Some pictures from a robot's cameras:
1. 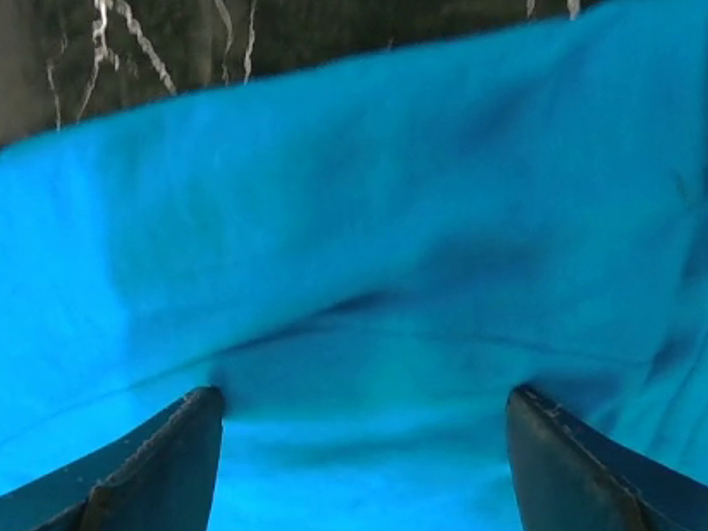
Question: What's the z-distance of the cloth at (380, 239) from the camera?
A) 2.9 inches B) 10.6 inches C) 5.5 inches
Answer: C) 5.5 inches

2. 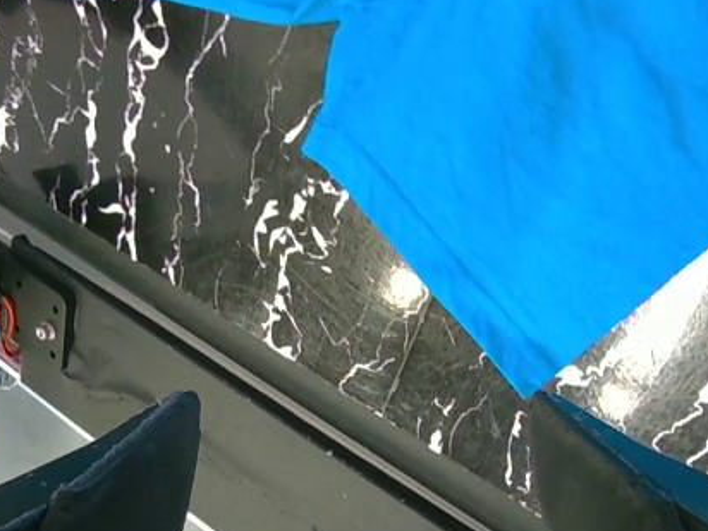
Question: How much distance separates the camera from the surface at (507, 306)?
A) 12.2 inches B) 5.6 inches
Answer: A) 12.2 inches

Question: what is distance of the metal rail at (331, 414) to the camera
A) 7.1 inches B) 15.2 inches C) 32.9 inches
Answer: B) 15.2 inches

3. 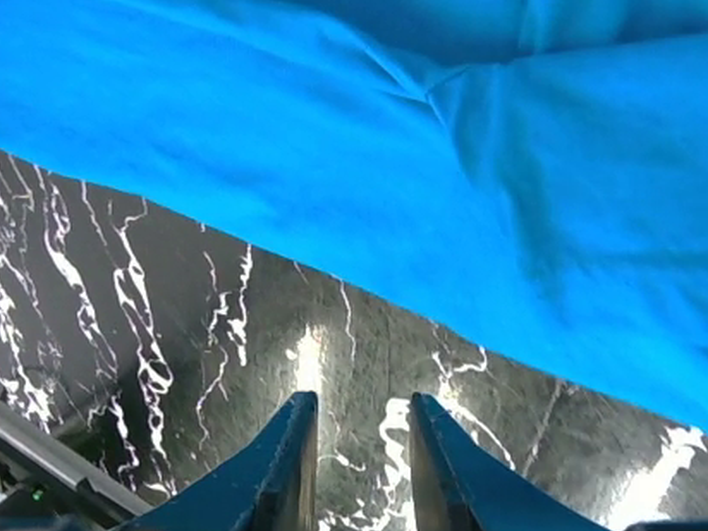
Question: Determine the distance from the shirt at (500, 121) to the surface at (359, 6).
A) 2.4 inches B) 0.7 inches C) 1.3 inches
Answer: A) 2.4 inches

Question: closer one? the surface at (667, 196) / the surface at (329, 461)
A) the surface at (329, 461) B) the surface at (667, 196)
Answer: B) the surface at (667, 196)

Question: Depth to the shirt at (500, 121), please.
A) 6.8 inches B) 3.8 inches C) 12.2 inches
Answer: A) 6.8 inches

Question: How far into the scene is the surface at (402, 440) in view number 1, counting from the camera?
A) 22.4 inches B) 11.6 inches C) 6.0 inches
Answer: C) 6.0 inches

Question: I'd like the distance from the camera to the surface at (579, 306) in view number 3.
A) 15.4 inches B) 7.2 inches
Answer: B) 7.2 inches

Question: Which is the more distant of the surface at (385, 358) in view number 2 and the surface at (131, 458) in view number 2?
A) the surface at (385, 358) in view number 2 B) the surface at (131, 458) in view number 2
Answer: A) the surface at (385, 358) in view number 2

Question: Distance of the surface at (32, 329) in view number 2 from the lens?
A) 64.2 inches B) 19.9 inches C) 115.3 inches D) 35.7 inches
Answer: B) 19.9 inches

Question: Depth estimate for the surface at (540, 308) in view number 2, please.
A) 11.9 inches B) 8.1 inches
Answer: A) 11.9 inches

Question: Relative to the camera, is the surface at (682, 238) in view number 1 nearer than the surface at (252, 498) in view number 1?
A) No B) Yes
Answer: B) Yes

